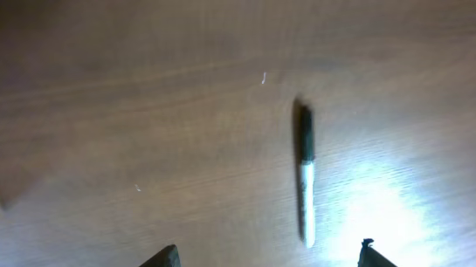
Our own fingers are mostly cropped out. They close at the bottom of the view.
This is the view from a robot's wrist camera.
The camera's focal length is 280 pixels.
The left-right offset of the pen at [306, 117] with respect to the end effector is 3.0 centimetres right.
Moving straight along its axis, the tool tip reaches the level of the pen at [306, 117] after 16.7 centimetres.
